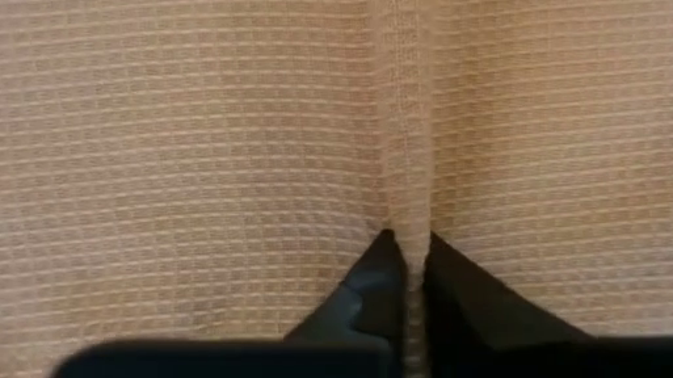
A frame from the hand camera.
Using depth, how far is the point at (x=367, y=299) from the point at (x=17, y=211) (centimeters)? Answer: 9.3 centimetres
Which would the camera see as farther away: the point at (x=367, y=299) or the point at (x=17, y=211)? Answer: the point at (x=17, y=211)
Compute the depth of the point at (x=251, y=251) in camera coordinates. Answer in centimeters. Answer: 10.8 centimetres
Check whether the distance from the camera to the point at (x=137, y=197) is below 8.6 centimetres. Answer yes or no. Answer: no
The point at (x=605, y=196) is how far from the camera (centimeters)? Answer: 10.1 centimetres
